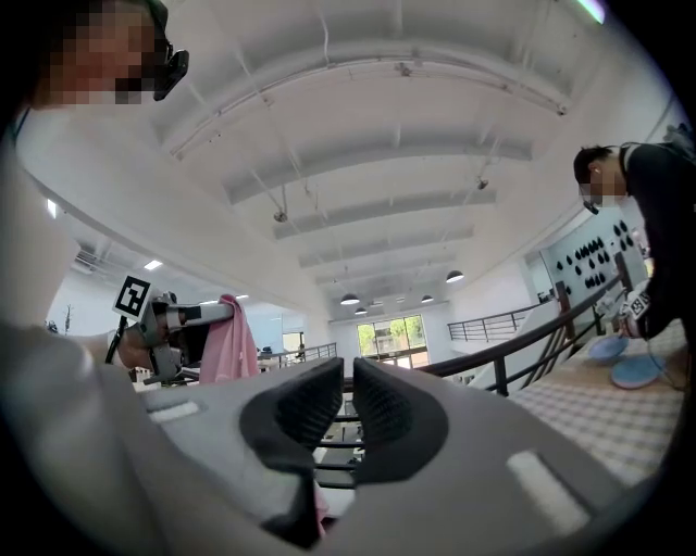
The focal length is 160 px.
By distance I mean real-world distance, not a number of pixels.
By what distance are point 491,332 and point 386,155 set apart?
6.29m

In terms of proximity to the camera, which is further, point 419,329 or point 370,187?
point 419,329

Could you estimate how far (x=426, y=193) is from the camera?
10.838ft

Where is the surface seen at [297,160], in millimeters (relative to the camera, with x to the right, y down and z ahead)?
(-800, -1857, 2228)

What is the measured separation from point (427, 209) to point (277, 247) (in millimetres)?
4021

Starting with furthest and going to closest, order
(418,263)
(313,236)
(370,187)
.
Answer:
(418,263) → (313,236) → (370,187)

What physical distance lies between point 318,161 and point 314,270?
4208 millimetres

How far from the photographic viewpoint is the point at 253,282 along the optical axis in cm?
319.7

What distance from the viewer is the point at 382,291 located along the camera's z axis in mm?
7779

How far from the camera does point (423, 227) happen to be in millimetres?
4504

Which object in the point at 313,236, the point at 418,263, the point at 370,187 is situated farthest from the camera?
the point at 418,263

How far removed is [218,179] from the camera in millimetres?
2139

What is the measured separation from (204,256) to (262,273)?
1.54 meters

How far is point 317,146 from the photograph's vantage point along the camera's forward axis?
2.06 meters

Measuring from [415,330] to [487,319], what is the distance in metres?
3.49

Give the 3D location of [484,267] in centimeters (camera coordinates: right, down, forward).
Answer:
(450.6, -31.2, 452.3)

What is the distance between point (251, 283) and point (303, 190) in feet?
7.03

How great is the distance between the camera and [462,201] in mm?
3392

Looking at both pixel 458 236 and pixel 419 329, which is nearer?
pixel 458 236

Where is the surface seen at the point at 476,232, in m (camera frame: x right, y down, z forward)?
(4.325, -1.486, 4.606)

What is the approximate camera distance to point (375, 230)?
14.569 feet

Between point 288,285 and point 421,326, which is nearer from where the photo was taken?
point 288,285

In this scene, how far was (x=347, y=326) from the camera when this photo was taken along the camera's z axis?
25.742ft
